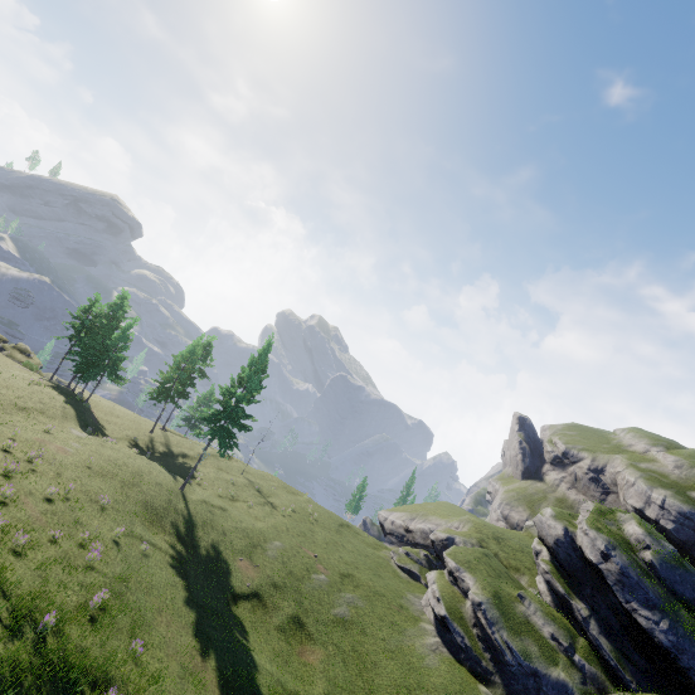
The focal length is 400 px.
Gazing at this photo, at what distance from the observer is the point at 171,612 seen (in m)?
22.9

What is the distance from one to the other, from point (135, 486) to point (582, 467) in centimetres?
6063

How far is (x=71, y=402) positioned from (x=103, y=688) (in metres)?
30.5

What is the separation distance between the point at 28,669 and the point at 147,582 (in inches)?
386

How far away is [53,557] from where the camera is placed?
20.1 m

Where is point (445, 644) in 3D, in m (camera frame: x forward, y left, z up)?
(32.71, -7.75, -23.22)

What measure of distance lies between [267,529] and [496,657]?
2096cm

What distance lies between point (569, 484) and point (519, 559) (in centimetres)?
2556

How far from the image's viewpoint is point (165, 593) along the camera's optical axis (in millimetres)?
23874

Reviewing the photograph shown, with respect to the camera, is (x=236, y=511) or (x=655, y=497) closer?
(x=236, y=511)

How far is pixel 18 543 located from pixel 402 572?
3564cm

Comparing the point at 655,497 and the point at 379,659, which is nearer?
the point at 379,659

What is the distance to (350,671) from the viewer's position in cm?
2737

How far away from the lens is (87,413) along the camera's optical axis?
1626 inches

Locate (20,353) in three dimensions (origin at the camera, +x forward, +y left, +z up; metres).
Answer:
(52.97, 41.57, -0.62)

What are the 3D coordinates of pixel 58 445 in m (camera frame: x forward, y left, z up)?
(30.46, 20.94, -7.03)

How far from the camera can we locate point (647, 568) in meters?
30.3

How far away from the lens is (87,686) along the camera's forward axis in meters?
15.5

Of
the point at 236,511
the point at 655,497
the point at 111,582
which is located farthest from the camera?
the point at 655,497

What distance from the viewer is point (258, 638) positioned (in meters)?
26.4

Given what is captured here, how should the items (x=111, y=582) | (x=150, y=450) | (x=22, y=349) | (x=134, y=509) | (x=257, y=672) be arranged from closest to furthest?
(x=111, y=582) → (x=257, y=672) → (x=134, y=509) → (x=150, y=450) → (x=22, y=349)

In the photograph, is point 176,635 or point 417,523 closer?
point 176,635

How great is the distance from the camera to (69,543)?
21716mm
